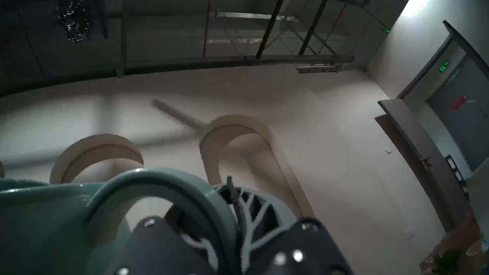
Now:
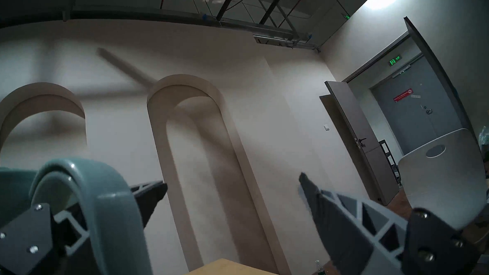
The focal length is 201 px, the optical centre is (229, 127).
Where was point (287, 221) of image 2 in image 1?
[355, 261]
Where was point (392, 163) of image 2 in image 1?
[460, 179]
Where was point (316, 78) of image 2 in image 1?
[367, 99]
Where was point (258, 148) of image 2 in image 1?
[315, 182]
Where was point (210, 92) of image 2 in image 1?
[258, 129]
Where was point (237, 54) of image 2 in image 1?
[281, 88]
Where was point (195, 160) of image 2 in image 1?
hidden
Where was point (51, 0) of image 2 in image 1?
[103, 59]
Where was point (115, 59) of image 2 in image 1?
[168, 108]
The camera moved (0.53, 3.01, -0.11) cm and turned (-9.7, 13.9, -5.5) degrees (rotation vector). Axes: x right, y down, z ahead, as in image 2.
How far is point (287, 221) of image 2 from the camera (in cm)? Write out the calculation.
In image 1: (355, 261)
Lens distortion: too large to triangulate
Estimated depth ≈ 180.2 cm
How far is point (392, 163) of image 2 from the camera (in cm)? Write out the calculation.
In image 1: (460, 179)
Lens distortion: too large to triangulate
Estimated depth ≈ 333.8 cm
